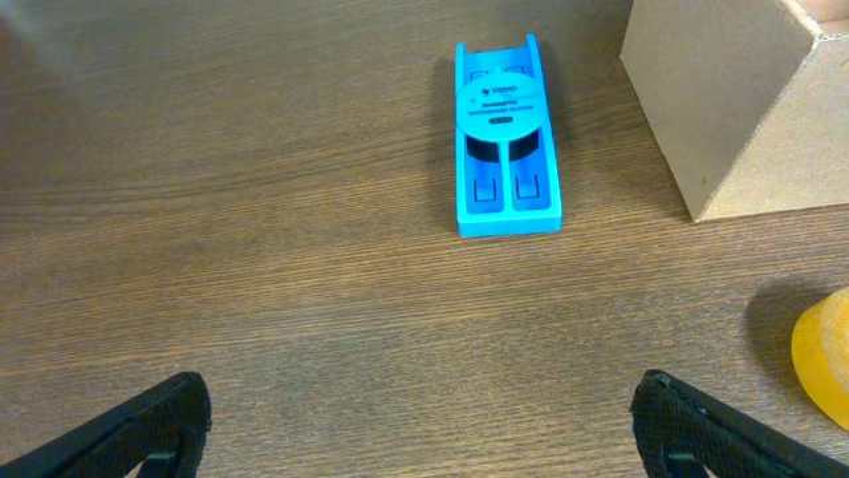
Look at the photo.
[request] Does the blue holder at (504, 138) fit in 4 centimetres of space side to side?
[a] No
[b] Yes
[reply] [a]
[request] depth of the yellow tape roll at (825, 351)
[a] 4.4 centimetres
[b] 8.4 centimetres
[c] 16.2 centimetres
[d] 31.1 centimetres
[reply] [c]
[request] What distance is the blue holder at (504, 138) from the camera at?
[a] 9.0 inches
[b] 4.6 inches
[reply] [a]
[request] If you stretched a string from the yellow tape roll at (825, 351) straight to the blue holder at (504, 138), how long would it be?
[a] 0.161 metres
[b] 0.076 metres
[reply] [a]
